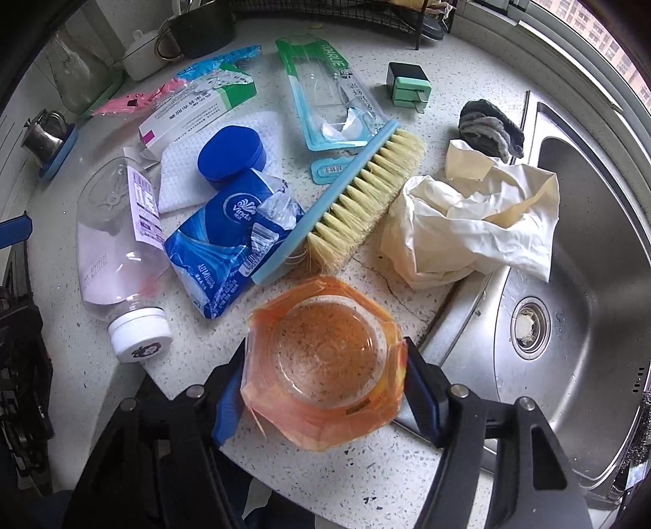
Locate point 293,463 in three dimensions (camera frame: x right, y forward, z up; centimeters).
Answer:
(-1.9, 11.6, -11.1)

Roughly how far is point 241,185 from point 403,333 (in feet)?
0.40

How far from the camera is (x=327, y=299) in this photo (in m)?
0.11

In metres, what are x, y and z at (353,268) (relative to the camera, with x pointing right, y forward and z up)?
(0.016, 0.139, 0.005)

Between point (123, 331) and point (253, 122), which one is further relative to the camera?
point (253, 122)

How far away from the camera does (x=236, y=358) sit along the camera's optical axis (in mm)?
97

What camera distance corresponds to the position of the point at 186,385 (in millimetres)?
129

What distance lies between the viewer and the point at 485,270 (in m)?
0.11

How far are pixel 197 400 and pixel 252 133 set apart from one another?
0.15 meters

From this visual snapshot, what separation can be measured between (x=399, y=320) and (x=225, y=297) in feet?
0.32

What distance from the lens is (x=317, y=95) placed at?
0.17m

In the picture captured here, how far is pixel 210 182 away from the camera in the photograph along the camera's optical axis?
0.462ft

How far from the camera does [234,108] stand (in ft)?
0.58

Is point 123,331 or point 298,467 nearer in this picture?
point 123,331

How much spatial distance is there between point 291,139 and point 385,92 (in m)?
0.10

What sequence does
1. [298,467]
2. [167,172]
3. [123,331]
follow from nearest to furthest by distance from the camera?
[123,331], [298,467], [167,172]

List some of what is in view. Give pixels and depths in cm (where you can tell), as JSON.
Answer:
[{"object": "blue tissue pack", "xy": [228, 243], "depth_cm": 12.6}, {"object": "steel sink", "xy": [569, 285]}, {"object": "orange film-wrapped plastic cup", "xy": [326, 359]}]

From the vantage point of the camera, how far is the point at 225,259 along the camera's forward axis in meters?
0.12
